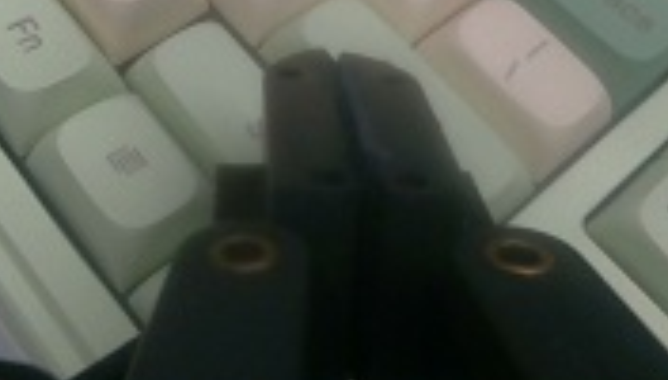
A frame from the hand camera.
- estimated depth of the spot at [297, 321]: 6.4 centimetres
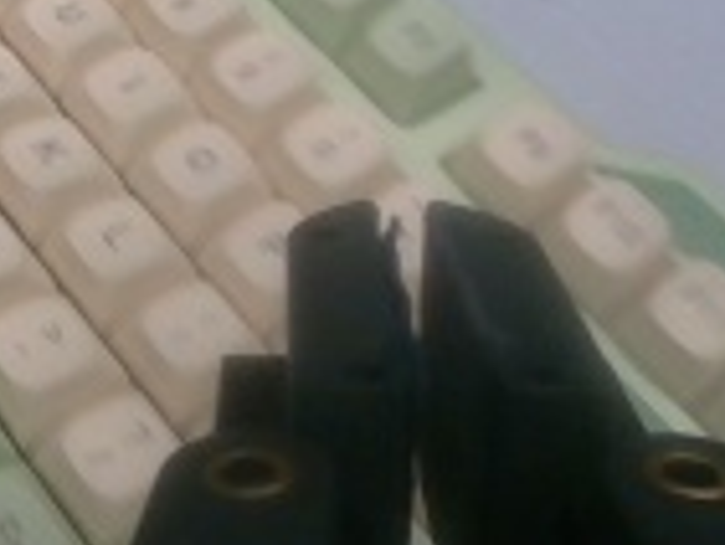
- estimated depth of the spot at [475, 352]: 8.7 centimetres
